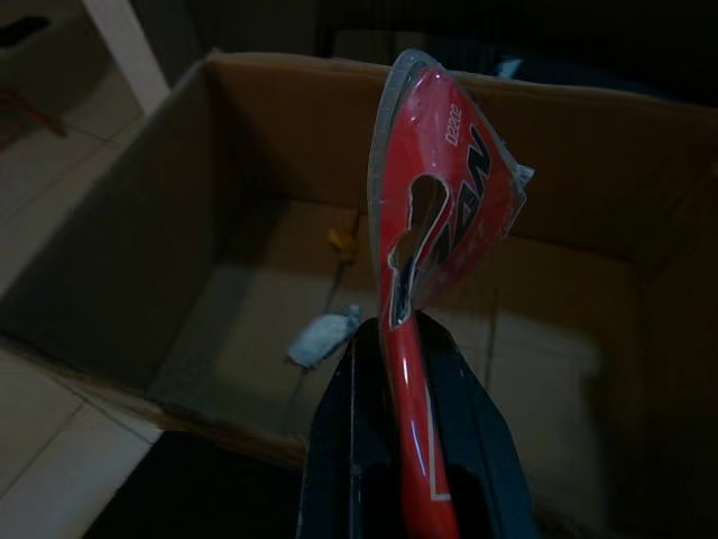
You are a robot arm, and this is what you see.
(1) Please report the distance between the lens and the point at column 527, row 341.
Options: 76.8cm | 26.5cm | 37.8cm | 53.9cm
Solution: 37.8cm
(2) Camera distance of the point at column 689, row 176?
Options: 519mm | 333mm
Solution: 333mm
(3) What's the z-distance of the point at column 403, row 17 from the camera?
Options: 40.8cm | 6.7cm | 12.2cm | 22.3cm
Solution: 40.8cm
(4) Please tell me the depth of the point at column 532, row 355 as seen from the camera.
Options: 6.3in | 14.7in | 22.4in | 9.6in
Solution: 14.7in
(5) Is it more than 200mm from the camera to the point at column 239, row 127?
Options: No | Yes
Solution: Yes
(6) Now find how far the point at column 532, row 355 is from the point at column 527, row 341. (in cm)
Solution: 1.2cm
